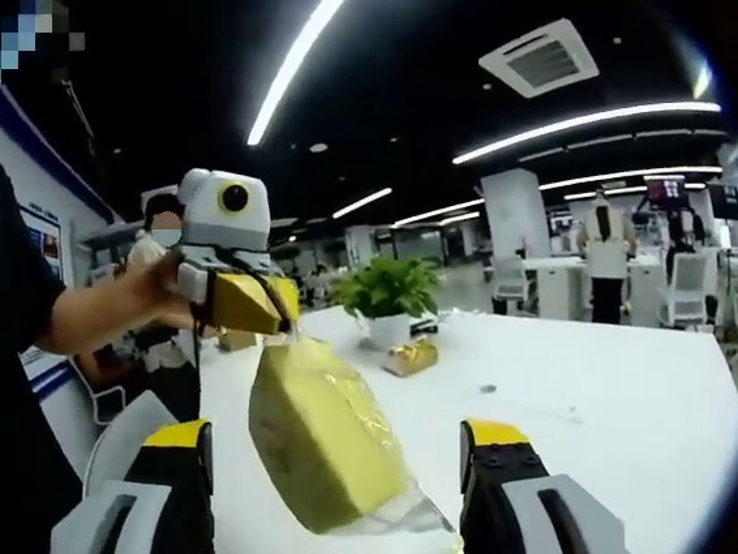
Prompt: When a scanner sweeps this picture from top to bottom, does it reach the yellow silicone block near (325, 442) later than the plant? Format: JSON
Response: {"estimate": "yes"}

Prompt: To get the plant sharp after focusing on the yellow silicone block near (325, 442), would the focus have to move farther out? Format: JSON
Response: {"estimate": "yes"}

Prompt: If pixel size alone were used to judge real size, would that method overestimate or underestimate the yellow silicone block near (325, 442) relative to the plant? Format: JSON
Response: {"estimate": "overestimate"}

